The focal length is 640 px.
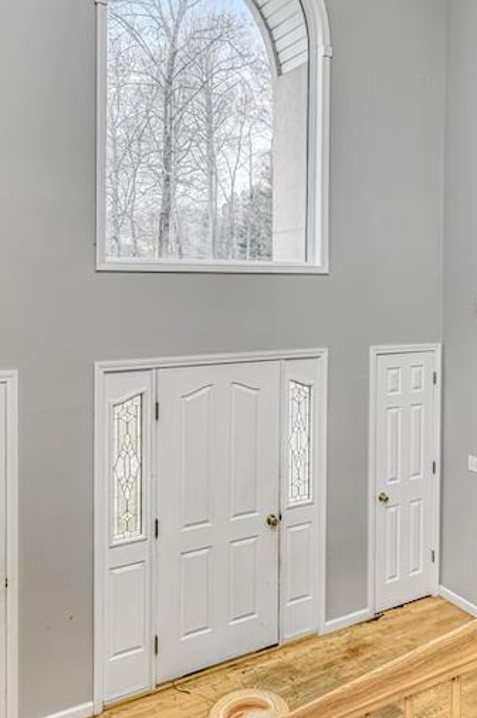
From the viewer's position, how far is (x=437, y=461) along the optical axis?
503 centimetres

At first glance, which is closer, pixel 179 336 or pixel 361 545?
pixel 179 336

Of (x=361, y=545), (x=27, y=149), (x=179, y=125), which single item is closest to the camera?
(x=27, y=149)

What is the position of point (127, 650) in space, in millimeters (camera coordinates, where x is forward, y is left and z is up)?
(3990, 630, -1654)

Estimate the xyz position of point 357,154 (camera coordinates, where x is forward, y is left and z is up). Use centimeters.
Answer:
(440, -84, 146)

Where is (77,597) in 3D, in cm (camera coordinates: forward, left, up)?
(381, 88, -130)

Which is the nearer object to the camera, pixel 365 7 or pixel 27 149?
pixel 27 149

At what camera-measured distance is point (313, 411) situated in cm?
446

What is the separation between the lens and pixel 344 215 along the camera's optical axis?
439cm

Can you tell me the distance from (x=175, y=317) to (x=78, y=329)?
57 centimetres

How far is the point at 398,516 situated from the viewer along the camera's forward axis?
490 centimetres

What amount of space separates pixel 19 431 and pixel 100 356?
570 mm

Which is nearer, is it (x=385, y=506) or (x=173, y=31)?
(x=173, y=31)

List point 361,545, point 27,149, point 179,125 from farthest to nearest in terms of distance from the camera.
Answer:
point 361,545 > point 179,125 > point 27,149

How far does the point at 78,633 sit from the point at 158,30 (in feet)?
11.8

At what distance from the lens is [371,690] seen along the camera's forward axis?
1.20 m

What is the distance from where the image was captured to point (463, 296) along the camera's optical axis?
4726 millimetres

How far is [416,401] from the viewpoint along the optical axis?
4.88 m

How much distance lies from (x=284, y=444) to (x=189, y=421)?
73cm

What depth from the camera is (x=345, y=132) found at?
14.2 feet

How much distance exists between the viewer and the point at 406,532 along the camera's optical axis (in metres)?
4.96

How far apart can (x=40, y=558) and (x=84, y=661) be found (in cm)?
67

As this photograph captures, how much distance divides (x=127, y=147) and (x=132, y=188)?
0.25m
